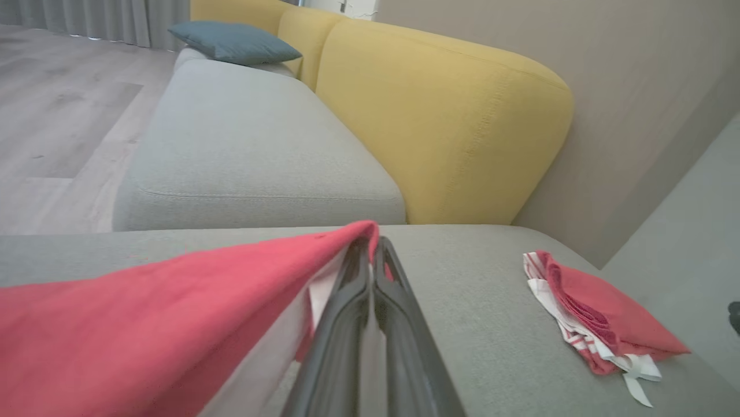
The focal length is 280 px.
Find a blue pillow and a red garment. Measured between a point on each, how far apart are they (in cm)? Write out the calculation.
Blue pillow: at (237, 44), depth ≈ 129.2 cm
Red garment: at (610, 313), depth ≈ 34.6 cm
Gap in the image plane ≈ 131.8 cm
Depth gap = 129.2 - 34.6 = 94.6 cm
Total distance = √(gap in the image plane² + depth gap²) = √(131.8² + 94.6²) = 162.2 cm
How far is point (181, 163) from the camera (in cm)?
48.9
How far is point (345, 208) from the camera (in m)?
0.585
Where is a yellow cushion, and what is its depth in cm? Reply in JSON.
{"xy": [455, 109], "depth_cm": 59.4}
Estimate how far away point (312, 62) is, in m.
1.460
